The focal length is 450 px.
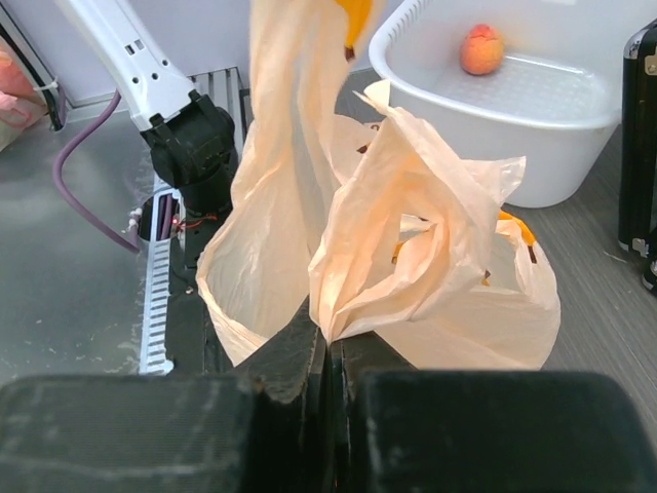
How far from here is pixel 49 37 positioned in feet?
2.201

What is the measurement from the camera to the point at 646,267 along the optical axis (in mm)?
420

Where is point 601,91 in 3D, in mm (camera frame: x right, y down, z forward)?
(376, -213, 599)

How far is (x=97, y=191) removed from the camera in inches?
24.46

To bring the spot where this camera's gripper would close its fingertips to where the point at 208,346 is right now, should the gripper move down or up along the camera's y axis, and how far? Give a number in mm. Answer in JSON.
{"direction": "down", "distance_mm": 85}

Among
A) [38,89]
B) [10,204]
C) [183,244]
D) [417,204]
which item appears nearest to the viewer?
[417,204]

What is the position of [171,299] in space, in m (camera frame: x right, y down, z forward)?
(-0.173, 0.059, 0.493)

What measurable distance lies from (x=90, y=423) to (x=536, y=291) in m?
0.145

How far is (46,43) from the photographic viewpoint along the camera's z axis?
0.677m

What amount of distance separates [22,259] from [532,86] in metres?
0.724

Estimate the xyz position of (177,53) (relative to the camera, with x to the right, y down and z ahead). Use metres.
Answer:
(-0.252, -0.320, 0.742)

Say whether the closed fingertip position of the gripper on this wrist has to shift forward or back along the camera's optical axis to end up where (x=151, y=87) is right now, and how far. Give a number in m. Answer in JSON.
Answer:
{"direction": "forward", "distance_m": 0.272}

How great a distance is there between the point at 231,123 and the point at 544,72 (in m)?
0.470

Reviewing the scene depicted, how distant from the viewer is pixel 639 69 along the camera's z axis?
0.316 meters

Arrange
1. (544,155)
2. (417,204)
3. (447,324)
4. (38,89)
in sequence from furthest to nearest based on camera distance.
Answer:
(38,89) > (544,155) > (447,324) > (417,204)

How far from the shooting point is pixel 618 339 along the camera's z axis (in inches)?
15.97

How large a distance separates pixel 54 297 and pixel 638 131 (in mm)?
607

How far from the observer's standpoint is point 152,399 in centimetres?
3.3

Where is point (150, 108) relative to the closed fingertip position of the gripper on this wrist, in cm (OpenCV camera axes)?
(-16.9, -14.9, 27.5)

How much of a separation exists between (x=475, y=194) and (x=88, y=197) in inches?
25.38

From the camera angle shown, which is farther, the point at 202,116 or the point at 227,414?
the point at 202,116

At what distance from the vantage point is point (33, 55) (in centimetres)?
67.9

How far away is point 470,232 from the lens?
86 millimetres

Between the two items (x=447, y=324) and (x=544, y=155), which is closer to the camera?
(x=447, y=324)

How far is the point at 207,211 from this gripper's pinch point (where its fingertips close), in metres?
0.421

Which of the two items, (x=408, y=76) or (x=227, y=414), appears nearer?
(x=227, y=414)

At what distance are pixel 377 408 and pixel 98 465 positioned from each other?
2.0 cm
